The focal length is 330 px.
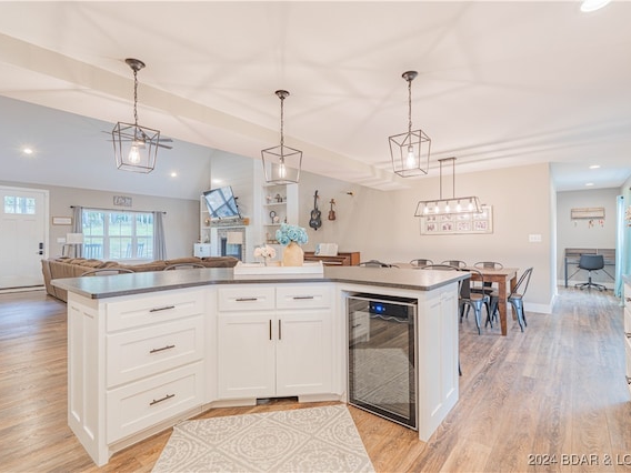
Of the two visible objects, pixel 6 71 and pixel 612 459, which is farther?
pixel 6 71

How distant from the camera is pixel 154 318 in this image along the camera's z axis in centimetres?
198

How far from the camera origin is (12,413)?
233 centimetres

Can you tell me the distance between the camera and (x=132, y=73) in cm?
260

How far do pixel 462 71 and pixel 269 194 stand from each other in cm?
700

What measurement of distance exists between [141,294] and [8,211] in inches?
345

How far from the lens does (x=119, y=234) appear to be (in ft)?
32.4

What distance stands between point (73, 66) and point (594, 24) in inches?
134

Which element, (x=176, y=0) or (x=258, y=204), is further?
(x=258, y=204)

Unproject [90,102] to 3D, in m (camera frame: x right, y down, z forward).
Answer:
(-1.76, -1.05, 2.66)

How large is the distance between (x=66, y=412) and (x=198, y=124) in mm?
2508

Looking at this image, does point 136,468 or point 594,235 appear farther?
point 594,235

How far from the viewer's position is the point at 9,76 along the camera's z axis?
7.32 ft

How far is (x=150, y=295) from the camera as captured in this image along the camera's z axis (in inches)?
77.3

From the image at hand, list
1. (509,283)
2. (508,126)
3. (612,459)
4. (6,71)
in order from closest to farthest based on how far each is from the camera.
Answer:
(612,459) → (6,71) → (508,126) → (509,283)

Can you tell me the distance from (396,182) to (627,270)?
15.7ft

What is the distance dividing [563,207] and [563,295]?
8.63 feet

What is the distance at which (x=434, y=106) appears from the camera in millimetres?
3089

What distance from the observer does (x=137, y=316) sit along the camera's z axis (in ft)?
6.25

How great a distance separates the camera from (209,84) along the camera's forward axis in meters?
2.76

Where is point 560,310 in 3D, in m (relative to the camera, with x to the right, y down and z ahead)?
(4.08, 1.23, 5.26)

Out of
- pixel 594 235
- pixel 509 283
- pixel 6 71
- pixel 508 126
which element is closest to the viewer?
pixel 6 71

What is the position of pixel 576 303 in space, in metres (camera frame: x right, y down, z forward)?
(4.76, 1.23, 5.75)
